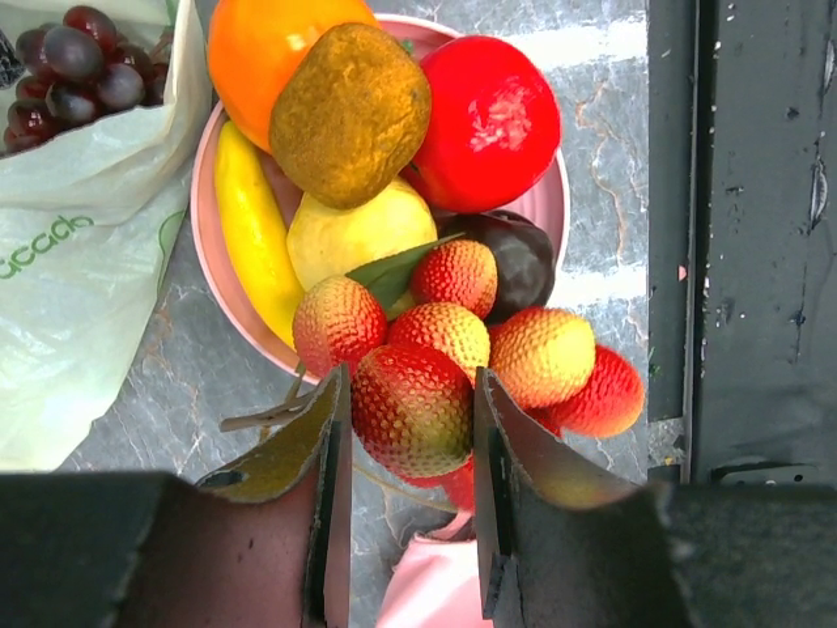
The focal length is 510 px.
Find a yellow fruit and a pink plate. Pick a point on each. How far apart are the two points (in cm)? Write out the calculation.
Yellow fruit: pixel (254, 229), depth: about 25.8 cm
Pink plate: pixel (544, 203), depth: about 28.2 cm
Offset in the image plane: about 15.3 cm
Depth offset = 28.2 - 25.8 = 2.4 cm
Distance = sqrt(offset in the image plane^2 + depth offset^2) = sqrt(15.3^2 + 2.4^2) = 15.5 cm
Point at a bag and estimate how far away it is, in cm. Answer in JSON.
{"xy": [94, 202], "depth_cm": 23.1}
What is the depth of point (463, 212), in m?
0.244
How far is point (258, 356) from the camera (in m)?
0.317
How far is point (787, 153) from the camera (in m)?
0.294
